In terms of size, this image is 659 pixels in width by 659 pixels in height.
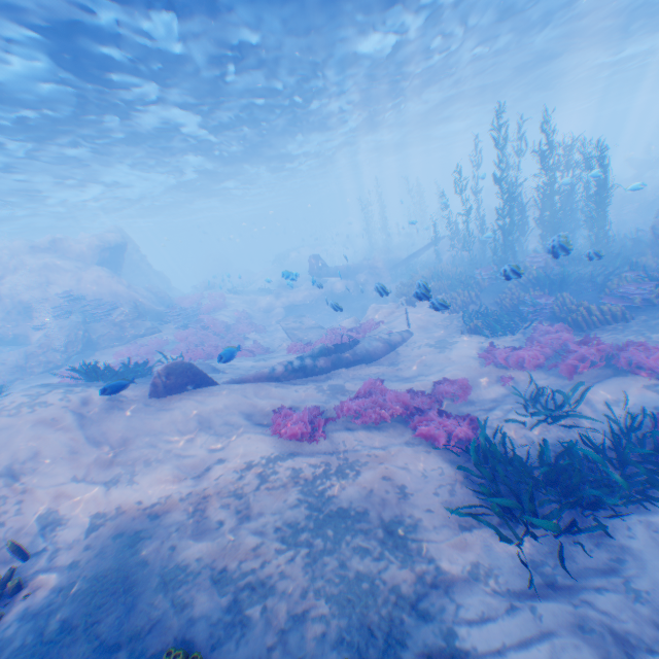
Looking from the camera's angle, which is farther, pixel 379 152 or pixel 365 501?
pixel 379 152

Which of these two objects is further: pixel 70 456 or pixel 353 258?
pixel 353 258

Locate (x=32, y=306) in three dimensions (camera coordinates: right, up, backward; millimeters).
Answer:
(-18116, 1413, -20094)

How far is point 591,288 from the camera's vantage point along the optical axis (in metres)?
12.7

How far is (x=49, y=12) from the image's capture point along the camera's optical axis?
30.3ft

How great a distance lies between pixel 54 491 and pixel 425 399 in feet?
28.7

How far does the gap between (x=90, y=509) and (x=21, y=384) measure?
12.8 m

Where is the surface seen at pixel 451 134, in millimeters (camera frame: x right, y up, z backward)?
(16201, 25908, -43750)

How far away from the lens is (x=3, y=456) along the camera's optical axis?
6.93m

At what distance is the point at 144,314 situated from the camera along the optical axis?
1967cm

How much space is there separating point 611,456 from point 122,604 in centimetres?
879

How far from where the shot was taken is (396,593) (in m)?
4.79

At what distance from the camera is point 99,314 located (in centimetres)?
1838

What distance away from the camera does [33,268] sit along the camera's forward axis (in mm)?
21375

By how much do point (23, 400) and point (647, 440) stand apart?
1397 cm

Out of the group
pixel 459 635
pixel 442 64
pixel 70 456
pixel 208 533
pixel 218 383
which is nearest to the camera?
pixel 459 635

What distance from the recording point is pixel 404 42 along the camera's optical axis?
15953mm

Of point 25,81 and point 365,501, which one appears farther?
point 25,81

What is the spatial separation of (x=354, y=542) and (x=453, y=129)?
4736 cm

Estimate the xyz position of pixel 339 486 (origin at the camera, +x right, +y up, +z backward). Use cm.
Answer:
(20, -318, -668)

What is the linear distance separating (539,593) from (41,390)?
38.2ft

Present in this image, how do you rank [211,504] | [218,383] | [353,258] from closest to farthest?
[211,504] → [218,383] → [353,258]

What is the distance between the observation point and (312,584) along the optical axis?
16.2 ft
